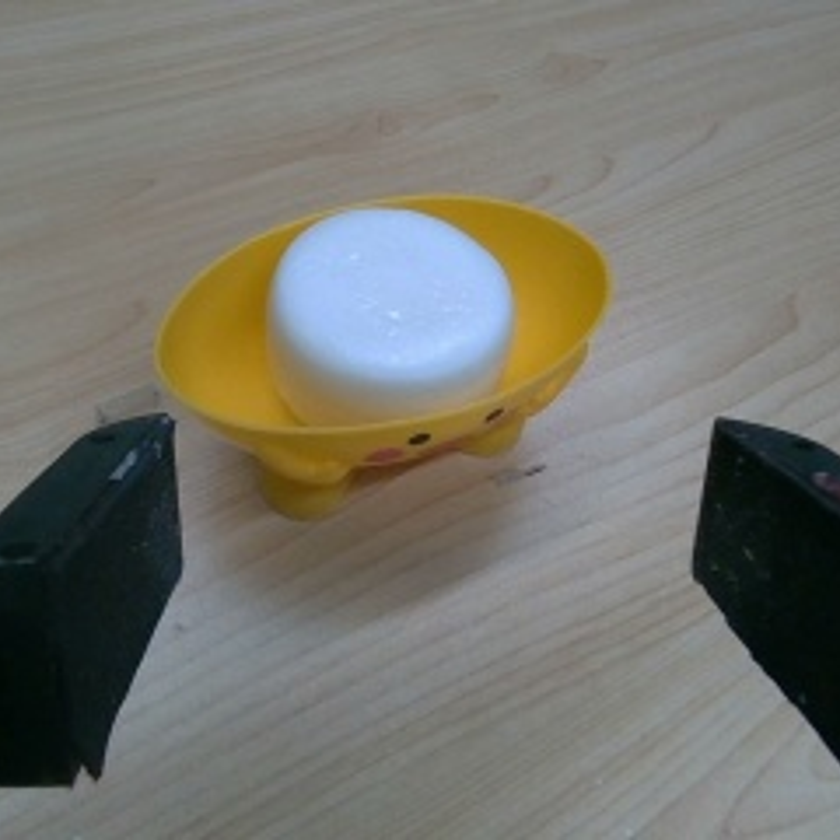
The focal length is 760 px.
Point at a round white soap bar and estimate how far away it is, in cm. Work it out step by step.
Position in the image: (393, 295)
Endpoints: (271, 316), (512, 316)
Span in the image = 512 - 271 = 241 px
True span ≈ 6.1 cm
Depth = focal length · true span / span in the image = 760 · 6.1 / 241 = 19.2 cm
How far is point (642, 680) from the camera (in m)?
0.21
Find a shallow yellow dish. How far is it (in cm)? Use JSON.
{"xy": [211, 337], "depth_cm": 20.7}
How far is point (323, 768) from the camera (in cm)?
19.0
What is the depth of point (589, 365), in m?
0.27
